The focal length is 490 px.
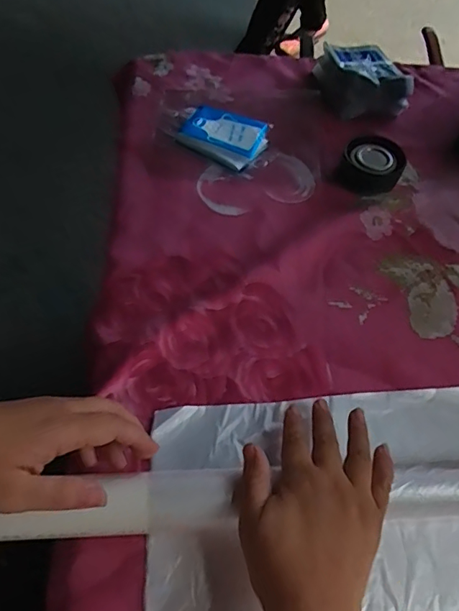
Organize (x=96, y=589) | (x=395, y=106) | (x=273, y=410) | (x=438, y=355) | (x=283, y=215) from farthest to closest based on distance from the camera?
1. (x=395, y=106)
2. (x=283, y=215)
3. (x=438, y=355)
4. (x=273, y=410)
5. (x=96, y=589)

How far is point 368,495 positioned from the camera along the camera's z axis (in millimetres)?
311

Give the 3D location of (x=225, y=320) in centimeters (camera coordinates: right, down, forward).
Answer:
(-0.4, 1.4, 43.6)

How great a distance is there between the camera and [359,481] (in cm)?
31.5

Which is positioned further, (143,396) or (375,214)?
(375,214)

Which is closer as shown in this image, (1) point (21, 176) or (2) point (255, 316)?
(2) point (255, 316)

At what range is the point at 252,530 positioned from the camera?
11.71 inches

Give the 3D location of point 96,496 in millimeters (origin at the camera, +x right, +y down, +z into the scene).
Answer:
(-77, 111, 283)

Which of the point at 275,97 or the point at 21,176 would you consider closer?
the point at 275,97

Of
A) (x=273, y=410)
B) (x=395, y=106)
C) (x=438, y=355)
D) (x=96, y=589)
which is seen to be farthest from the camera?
(x=395, y=106)

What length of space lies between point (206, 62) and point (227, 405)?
48.1cm

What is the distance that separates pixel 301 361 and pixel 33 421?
0.227 m

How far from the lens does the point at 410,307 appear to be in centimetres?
46.1

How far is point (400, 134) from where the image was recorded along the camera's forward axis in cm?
59.0

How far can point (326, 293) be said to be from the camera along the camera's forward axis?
1.520ft

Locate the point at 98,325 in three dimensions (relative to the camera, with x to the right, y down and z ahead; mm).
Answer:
(-118, 18, 439)

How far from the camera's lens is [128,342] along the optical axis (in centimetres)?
41.9

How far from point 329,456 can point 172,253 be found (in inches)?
9.76

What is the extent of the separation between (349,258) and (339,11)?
5.496 ft

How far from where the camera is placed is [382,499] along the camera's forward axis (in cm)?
31.4

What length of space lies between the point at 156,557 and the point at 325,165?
1.392ft

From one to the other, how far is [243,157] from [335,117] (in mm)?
133

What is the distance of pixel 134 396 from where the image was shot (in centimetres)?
40.2
